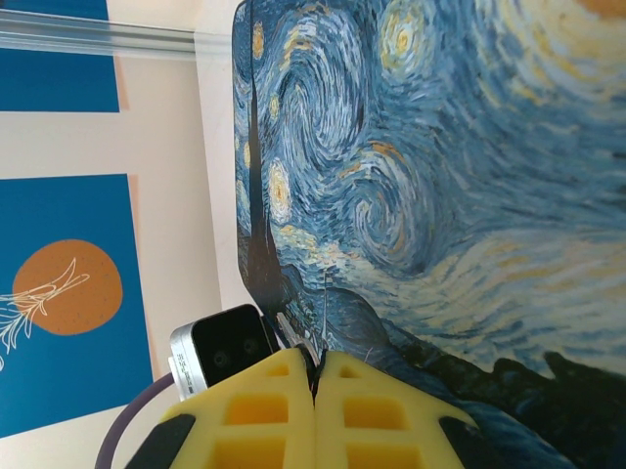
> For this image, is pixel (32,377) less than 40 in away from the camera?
yep
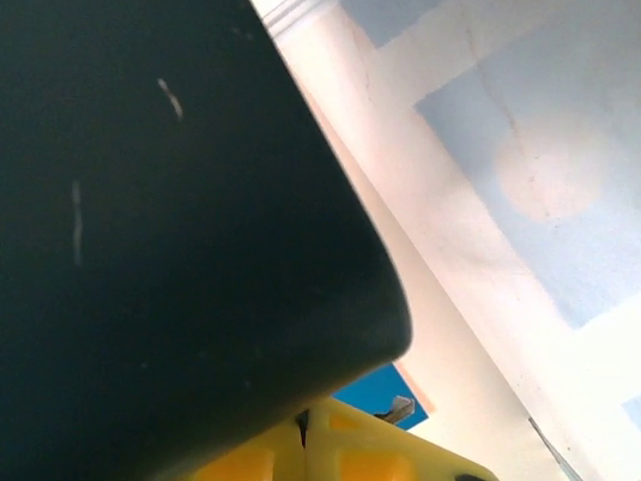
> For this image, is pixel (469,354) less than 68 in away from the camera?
yep
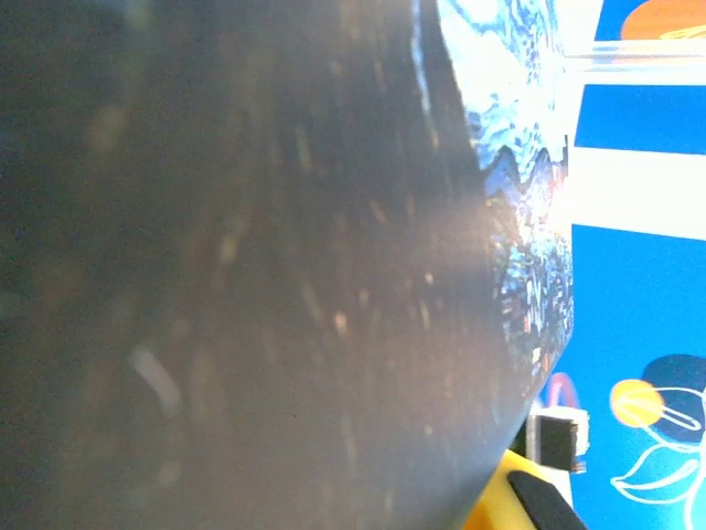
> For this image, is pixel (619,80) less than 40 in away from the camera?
yep
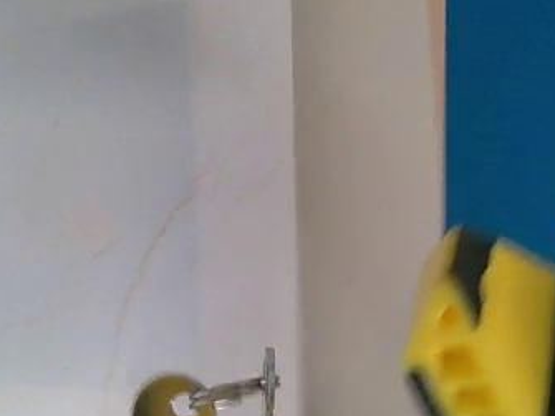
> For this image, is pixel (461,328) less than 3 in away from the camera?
nope
